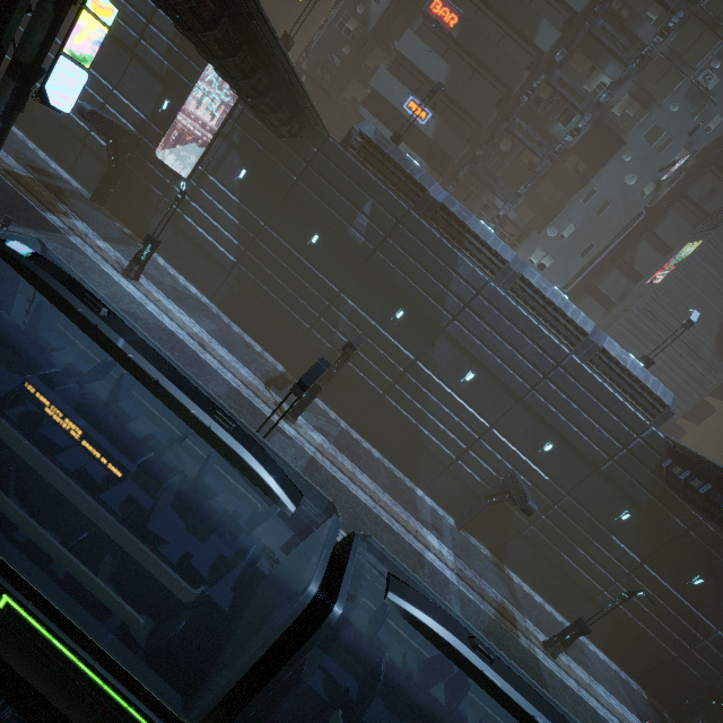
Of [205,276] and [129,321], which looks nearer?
[129,321]

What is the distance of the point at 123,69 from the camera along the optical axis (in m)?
21.2

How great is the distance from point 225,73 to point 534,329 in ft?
61.6

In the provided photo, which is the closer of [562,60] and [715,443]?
[562,60]

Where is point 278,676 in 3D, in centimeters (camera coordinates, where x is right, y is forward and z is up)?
(-115, 502, -437)

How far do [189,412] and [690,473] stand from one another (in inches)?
915

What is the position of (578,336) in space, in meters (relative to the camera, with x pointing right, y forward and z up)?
(12.11, 20.12, 1.42)

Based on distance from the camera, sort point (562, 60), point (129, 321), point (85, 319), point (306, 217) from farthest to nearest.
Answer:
point (562, 60)
point (306, 217)
point (129, 321)
point (85, 319)

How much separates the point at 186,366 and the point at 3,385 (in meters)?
10.4

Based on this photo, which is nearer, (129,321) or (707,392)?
(129,321)

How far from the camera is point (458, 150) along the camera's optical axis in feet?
90.9

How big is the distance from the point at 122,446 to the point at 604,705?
25.3m

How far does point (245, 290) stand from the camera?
2239cm

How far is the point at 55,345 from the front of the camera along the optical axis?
6762 millimetres

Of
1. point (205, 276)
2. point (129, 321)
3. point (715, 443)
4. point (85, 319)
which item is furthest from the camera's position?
point (715, 443)

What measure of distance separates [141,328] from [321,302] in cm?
951

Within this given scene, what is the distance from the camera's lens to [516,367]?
67.3 ft

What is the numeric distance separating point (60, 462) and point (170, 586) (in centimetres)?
253

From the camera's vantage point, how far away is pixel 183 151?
21.4 m

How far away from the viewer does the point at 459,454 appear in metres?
21.9

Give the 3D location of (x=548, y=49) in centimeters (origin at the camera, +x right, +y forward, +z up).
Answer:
(1329, 2570, 2221)

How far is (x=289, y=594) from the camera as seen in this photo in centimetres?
552

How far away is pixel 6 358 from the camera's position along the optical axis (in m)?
6.41
